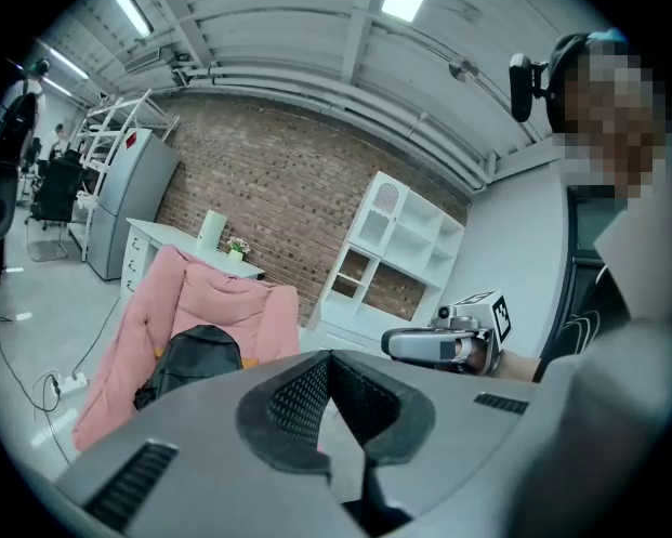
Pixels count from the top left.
| spatial distance the point at (218,374) to the point at (228,154) (meters) | 1.98 |
| spatial distance the point at (300,191) to the point at (205,143) (meters) | 1.35 |
| spatial distance the point at (213,296) to the point at (318,249) (meters) | 1.07 |
| depth at the point at (218,374) (meters) | 0.37 |
